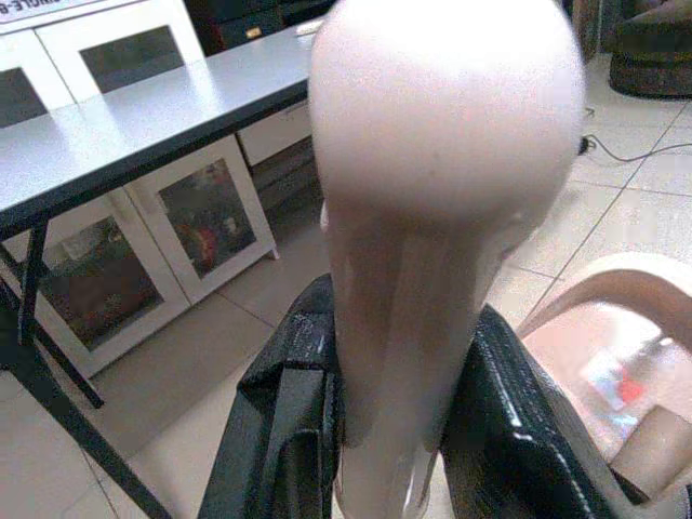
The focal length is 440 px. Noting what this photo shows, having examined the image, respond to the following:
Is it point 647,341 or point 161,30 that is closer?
point 647,341

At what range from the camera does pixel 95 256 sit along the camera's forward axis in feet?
3.527

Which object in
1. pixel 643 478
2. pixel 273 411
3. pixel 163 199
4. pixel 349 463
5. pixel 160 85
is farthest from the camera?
pixel 163 199

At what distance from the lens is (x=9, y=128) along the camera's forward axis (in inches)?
32.14

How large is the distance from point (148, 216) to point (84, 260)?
0.182 meters

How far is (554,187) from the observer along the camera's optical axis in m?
0.060

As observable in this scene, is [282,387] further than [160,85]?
No

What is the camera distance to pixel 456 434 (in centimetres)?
6.8

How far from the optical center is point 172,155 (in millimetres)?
520

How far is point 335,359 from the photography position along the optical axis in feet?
0.220

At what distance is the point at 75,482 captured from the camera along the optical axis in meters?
0.891

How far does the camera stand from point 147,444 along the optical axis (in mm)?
942

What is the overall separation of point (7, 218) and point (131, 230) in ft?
2.385

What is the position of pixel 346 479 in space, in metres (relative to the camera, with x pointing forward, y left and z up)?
(0.090, 0.000, -0.045)

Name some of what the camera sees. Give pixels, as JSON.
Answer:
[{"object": "dustpan", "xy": [604, 378]}]

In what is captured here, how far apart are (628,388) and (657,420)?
4.2 centimetres

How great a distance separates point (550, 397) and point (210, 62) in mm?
1075

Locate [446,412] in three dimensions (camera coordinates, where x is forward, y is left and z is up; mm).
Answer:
(70, -16, -25)
